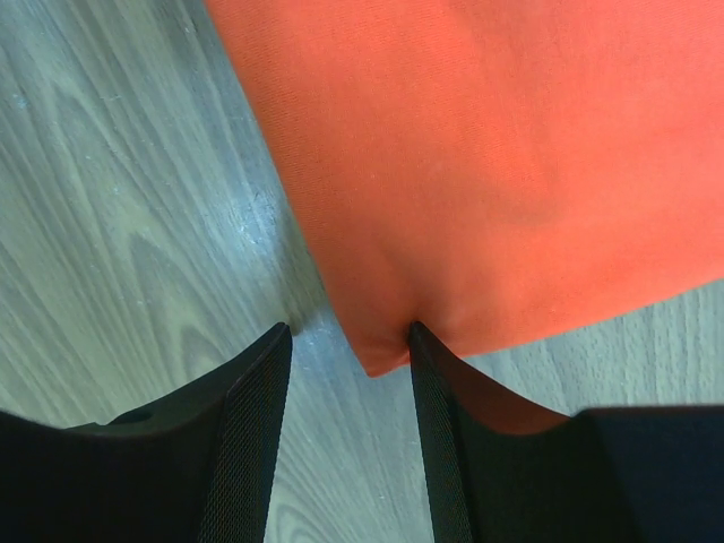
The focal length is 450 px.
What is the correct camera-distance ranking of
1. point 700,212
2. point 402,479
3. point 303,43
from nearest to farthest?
point 303,43
point 700,212
point 402,479

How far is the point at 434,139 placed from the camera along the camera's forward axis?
12.1 centimetres

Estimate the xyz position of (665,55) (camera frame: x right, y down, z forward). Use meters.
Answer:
(0.077, -0.056, 0.112)

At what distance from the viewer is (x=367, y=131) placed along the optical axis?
11.9 centimetres

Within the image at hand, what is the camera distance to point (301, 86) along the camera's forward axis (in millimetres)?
114

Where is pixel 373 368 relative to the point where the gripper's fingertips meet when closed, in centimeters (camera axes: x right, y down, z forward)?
(0.9, 1.3, 0.7)

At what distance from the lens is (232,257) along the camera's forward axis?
0.14 meters

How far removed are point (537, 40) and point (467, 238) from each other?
0.178ft

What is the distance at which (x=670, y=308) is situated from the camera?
0.15m

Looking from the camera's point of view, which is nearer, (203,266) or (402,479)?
(203,266)

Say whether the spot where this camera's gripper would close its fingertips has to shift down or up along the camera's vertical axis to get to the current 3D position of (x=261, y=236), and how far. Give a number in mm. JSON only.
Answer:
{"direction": "up", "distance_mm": 31}

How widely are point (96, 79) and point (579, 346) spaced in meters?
0.17

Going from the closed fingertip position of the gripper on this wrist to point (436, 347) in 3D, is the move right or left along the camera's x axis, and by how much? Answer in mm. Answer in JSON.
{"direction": "right", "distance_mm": 24}

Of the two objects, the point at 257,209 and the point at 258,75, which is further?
the point at 257,209

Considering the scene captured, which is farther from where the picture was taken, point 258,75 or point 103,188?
point 103,188

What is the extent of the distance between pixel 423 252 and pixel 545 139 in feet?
0.15

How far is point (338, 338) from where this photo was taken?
15.6cm

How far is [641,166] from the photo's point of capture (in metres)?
0.12

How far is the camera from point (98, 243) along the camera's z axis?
0.466 feet

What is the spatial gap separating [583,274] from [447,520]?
8.9cm

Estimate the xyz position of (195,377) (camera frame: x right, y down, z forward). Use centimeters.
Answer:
(-6.2, 3.7, 16.2)

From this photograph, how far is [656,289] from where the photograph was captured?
0.473 ft

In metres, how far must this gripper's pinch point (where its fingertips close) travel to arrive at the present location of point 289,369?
0.02

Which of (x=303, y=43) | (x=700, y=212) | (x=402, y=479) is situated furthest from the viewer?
(x=402, y=479)

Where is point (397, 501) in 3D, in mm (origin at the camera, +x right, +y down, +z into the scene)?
(14, 96, 188)

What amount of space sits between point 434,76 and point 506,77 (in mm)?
18

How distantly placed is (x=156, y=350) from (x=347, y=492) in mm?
97
